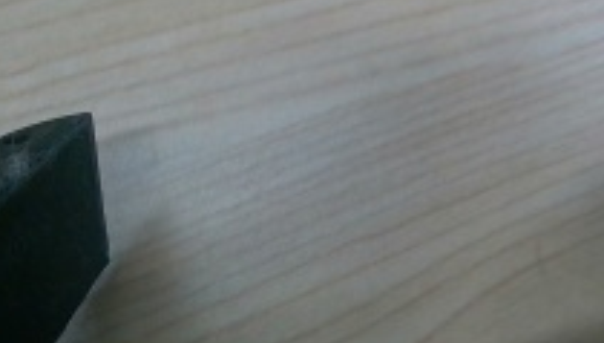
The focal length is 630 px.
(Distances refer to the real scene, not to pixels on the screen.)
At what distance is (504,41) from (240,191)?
0.191 ft

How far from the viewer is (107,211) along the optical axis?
11.2cm

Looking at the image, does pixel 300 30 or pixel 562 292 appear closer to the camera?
pixel 562 292

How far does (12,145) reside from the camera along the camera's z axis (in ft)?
0.276

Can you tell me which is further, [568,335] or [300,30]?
[300,30]

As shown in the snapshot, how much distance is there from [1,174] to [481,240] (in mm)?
73

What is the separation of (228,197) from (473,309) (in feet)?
0.149

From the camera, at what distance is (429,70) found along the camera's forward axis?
117mm

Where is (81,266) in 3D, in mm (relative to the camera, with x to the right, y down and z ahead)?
(-30, 13, 88)

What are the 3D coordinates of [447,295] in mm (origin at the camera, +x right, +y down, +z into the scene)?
(24, 20, 103)

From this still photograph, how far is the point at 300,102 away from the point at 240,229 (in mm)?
26

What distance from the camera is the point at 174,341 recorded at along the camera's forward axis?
0.104 metres

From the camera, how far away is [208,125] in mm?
116

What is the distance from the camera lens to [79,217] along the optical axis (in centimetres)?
8.6

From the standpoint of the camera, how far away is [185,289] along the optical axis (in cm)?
10.7

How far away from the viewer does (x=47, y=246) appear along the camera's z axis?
80 mm

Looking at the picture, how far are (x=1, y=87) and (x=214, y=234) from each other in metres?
0.052

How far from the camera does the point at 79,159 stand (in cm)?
8.6

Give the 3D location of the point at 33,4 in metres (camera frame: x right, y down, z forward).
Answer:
(-0.054, -0.034, 0.128)

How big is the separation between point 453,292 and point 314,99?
0.042m
